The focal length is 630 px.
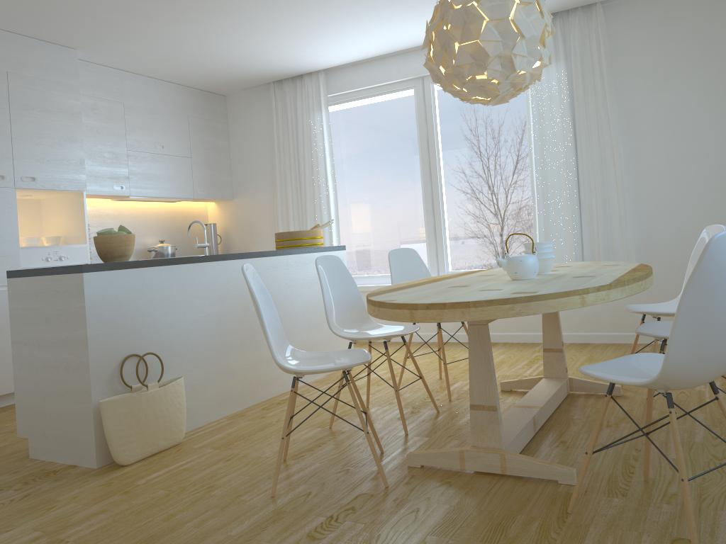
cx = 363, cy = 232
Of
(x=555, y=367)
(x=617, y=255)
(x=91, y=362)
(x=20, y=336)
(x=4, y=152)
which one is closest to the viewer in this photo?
(x=91, y=362)

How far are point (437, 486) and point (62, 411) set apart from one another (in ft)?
6.06

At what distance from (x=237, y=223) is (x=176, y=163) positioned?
1.01 meters

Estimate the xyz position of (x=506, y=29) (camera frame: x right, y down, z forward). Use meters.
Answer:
(0.65, -0.92, 2.84)

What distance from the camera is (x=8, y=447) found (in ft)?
11.1

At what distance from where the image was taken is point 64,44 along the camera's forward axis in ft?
16.2

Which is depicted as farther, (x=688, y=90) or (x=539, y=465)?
(x=688, y=90)

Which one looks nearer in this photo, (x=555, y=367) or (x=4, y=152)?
(x=555, y=367)

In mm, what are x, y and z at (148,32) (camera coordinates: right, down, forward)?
(-1655, -1541, 4842)

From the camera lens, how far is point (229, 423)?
3.51m

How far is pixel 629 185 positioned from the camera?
4940 mm

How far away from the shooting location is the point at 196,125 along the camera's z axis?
649cm

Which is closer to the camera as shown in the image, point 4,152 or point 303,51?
point 4,152

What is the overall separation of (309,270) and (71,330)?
6.15 ft

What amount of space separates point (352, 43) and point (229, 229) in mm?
2585

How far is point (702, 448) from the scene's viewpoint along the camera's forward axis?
101 inches

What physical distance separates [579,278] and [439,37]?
128cm

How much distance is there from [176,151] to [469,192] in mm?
2900

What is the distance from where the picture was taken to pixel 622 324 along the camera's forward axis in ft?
16.4

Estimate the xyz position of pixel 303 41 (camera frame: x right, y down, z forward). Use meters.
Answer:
(-0.51, -1.62, 5.32)

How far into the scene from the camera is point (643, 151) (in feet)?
16.0

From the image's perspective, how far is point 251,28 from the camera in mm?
4923

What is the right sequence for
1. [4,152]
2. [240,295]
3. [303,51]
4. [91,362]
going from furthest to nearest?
[303,51] > [4,152] > [240,295] > [91,362]
